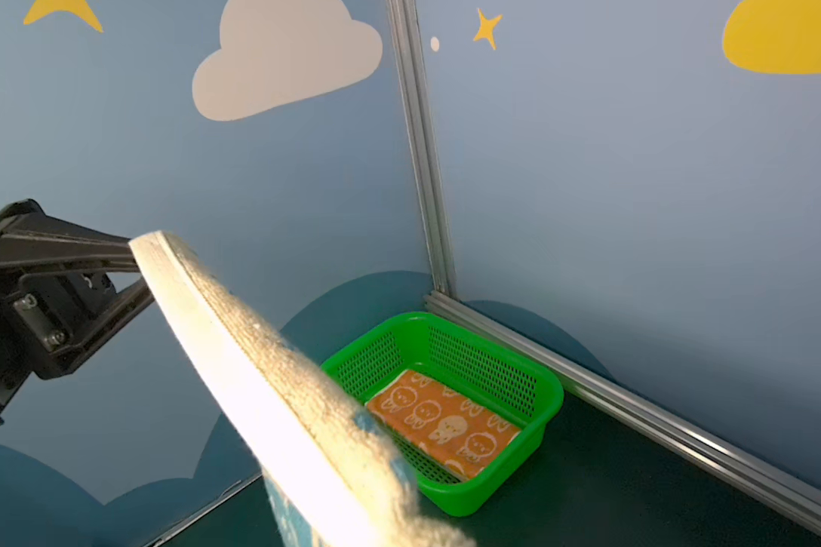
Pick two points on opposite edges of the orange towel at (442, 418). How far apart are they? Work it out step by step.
True size ≈ 11.9 cm
Opposite edges: (420, 449), (460, 394)
Size in pixels = √((460 - 420)² + (449 - 394)²) = 68 px
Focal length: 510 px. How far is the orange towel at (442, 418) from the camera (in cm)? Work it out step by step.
Distance from the camera = focal length · true size / size in pixels = 510 · 11.9 / 68 = 89.2 cm
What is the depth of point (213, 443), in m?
0.836
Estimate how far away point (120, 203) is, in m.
0.675
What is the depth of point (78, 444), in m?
0.728
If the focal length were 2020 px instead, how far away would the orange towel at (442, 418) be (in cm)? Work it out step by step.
Distance from the camera = focal length · true size / size in pixels = 2020 · 11.9 / 68 = 353.5 cm
